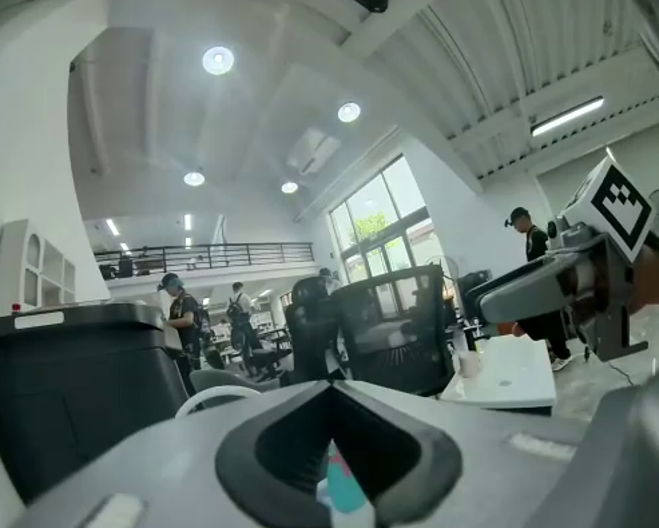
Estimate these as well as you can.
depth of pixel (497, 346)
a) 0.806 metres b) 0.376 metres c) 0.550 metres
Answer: a
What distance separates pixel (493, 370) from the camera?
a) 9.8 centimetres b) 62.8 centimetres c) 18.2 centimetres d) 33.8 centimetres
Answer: b
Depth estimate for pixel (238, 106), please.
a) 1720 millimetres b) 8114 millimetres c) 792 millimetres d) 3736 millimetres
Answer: d
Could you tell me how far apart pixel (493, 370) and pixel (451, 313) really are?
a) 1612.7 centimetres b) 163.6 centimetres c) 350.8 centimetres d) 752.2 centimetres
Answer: c
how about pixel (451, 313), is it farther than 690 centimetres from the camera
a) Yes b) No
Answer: b
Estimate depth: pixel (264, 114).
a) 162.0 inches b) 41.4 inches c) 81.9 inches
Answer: a
